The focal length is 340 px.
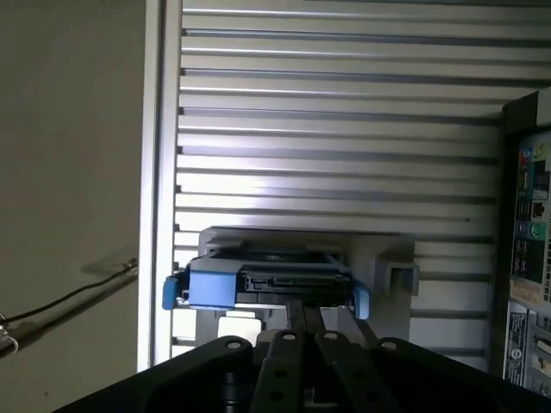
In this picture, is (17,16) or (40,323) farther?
(17,16)

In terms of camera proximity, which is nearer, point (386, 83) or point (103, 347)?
point (386, 83)

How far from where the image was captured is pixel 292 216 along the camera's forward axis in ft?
1.149

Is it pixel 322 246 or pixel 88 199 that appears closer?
pixel 322 246

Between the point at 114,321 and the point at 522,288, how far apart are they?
1.213m

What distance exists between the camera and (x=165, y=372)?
0.300 ft

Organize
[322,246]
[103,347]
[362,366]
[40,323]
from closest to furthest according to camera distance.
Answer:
[362,366] < [322,246] < [40,323] < [103,347]

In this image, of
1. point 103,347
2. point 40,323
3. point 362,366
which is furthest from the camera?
point 103,347

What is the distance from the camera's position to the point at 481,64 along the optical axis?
0.351 m

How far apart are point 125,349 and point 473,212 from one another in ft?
3.954

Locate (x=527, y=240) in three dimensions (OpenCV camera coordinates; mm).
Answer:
(243, 28, 326)

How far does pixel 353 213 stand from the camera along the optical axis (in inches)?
13.85

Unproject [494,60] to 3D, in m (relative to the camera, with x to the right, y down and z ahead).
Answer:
(0.228, -0.157, 0.351)

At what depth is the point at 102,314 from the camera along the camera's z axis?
1.187 m

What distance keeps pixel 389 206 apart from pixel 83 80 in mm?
1273

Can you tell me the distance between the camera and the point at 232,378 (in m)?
0.104

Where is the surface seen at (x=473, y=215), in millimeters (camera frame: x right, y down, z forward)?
(208, 5, 354)

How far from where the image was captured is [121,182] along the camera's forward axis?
1.208 m

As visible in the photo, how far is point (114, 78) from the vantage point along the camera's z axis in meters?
1.208

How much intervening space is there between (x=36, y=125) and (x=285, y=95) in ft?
4.162

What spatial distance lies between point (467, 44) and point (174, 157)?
326 mm

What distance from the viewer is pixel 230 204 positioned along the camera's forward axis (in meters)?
0.352

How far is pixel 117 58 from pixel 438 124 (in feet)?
3.984
